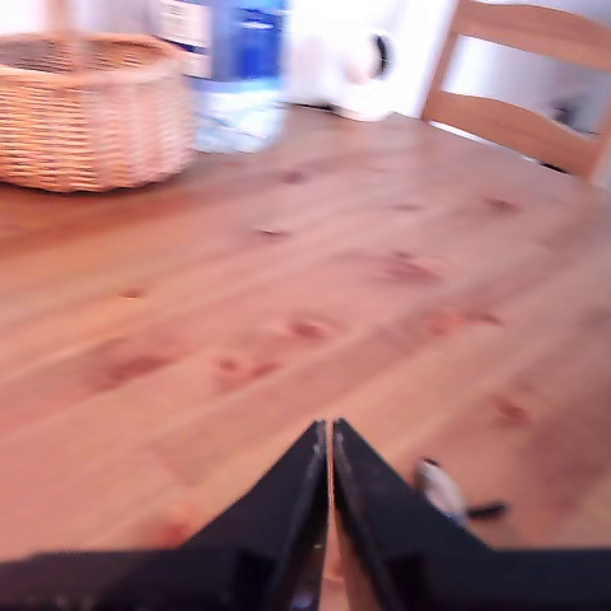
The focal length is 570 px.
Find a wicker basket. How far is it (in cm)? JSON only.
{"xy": [68, 113], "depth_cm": 46.3}
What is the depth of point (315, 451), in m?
0.114
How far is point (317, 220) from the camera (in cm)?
51.7
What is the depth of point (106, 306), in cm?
39.7
